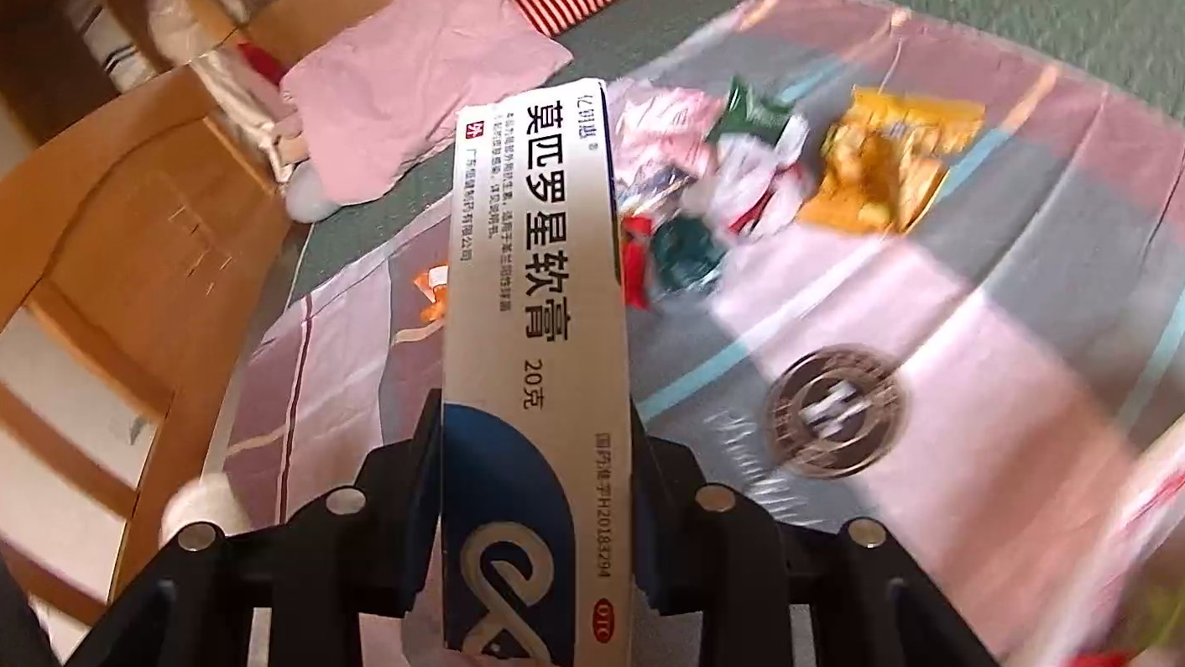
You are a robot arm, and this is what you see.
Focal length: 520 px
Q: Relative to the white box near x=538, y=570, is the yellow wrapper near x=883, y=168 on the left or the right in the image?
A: right
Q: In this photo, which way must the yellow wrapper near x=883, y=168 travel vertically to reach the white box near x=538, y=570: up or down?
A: down
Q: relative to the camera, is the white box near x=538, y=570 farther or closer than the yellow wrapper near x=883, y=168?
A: closer
